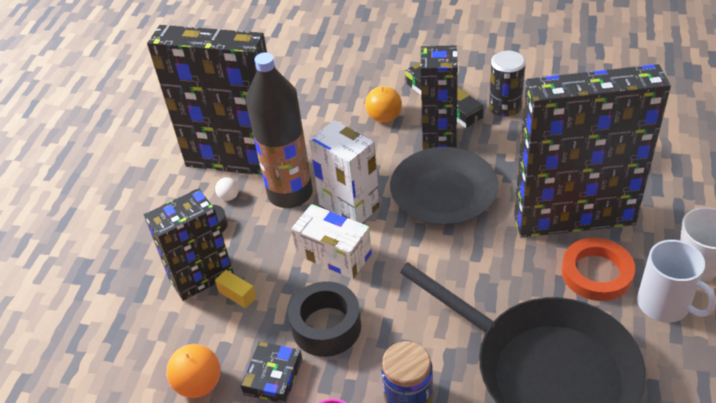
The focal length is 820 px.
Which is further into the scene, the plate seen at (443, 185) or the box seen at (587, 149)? The plate.
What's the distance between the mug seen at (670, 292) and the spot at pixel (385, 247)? 0.47 m.
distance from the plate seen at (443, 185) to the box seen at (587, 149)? 0.32 m.
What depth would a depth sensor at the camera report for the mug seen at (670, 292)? 1.24 m.
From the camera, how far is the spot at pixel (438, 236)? 1.46 m.
